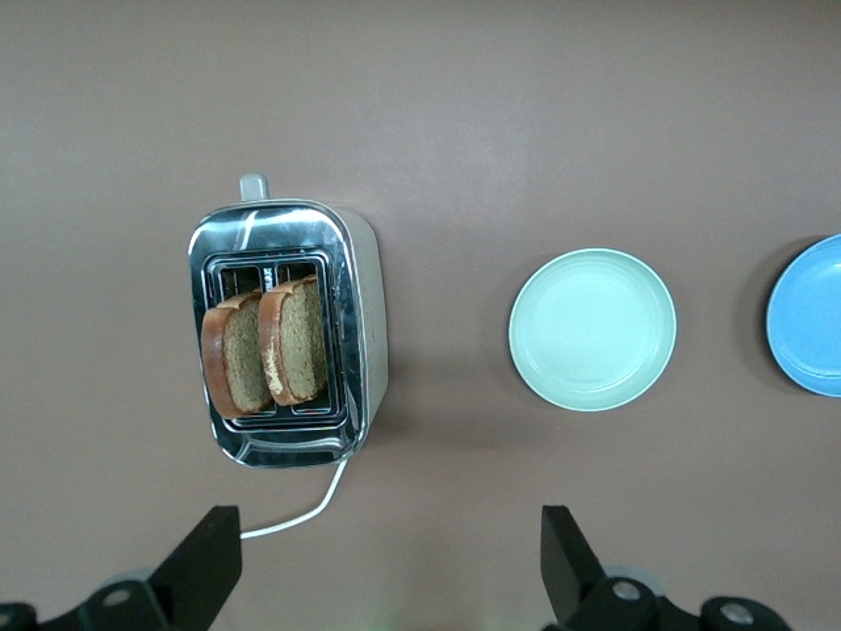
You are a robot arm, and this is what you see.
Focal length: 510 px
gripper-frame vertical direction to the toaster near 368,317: up
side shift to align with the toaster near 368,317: left by 1.8 inches
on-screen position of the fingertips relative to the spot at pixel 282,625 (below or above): above
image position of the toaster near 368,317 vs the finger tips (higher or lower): higher
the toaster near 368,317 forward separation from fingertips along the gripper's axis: 13.5 inches
